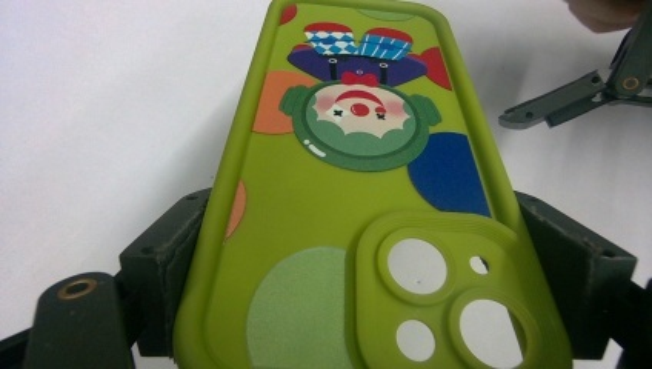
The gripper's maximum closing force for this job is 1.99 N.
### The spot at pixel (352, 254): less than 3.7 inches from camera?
yes

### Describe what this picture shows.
A green phone case decorated with a cartoon clown and colored dots is between dark gripper jaws over a white surface, with another dark jaw-like part at the upper right.

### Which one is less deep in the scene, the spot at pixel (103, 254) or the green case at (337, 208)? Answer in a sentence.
Of the green case at (337, 208) and the spot at pixel (103, 254), the one nearer the lens is the green case at (337, 208).

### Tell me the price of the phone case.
Can't tell from the photo.

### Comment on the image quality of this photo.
The photo is slightly soft and grainy, but the main object is clear enough to make out.

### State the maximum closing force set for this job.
The maximum closing force is 1.99 N.

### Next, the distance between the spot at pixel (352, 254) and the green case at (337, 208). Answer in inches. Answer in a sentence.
The direct distance between the spot at pixel (352, 254) and the green case at (337, 208) works out to 0.4 inches.

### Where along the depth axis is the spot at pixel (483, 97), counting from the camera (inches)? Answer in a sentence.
Measured from the camera, the spot at pixel (483, 97) is 9.6 inches away.

